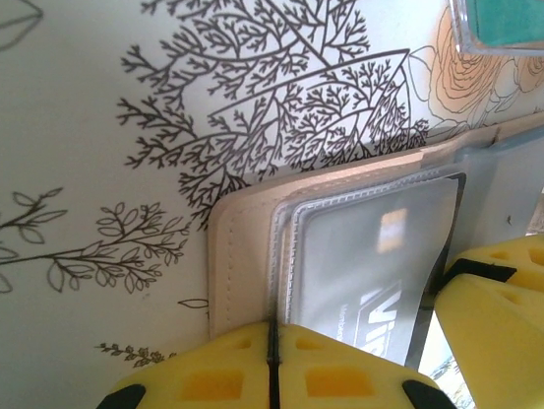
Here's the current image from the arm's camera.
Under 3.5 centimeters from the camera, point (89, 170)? No
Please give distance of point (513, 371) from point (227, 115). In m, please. 0.091
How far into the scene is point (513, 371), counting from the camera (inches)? 3.7
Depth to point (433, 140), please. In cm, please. 10.7
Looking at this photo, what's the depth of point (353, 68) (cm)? 7.7
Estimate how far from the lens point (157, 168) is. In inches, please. 2.4
